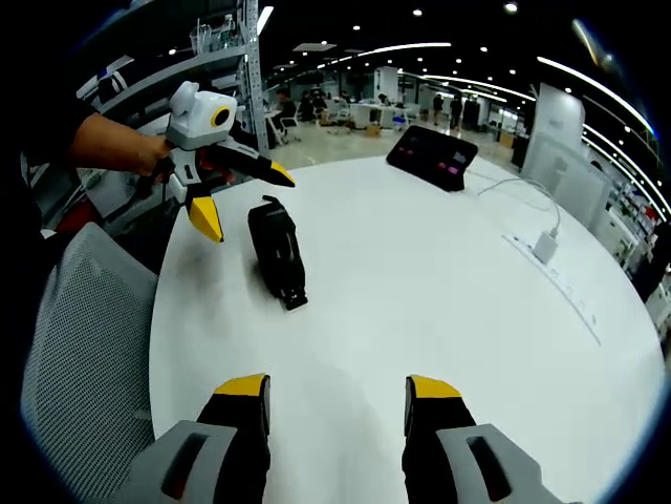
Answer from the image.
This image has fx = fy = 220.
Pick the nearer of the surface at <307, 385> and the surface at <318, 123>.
Out of the surface at <307, 385> and the surface at <318, 123>, closest to the camera is the surface at <307, 385>.
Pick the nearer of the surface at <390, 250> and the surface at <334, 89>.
Out of the surface at <390, 250> and the surface at <334, 89>, closest to the camera is the surface at <390, 250>.
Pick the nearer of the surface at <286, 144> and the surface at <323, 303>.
Out of the surface at <286, 144> and the surface at <323, 303>, closest to the camera is the surface at <323, 303>.
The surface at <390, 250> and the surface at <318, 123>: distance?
Measured in 3D, the distance from the surface at <390, 250> to the surface at <318, 123> is 4.78 m.
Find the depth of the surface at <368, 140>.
From where the picture was taken, the surface at <368, 140> is about 3.27 m away.
